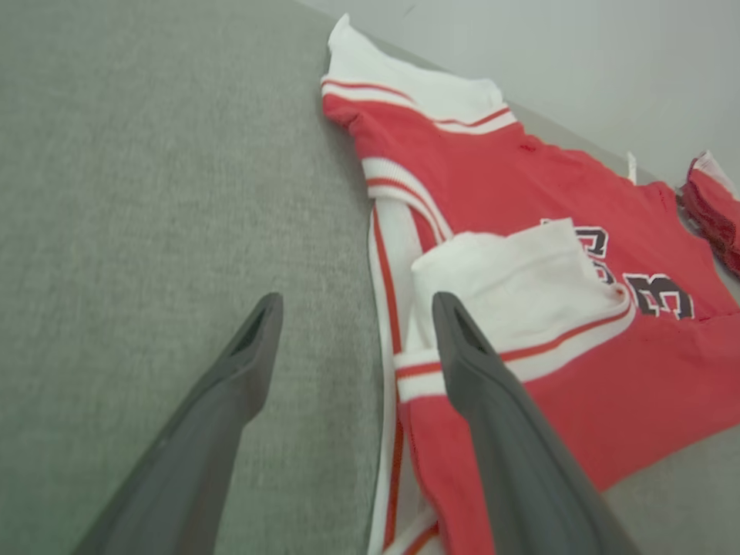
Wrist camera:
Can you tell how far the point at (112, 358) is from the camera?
9.6 cm
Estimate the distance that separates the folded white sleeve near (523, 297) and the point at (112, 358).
15.3 cm
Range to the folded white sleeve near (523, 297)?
16.8 cm
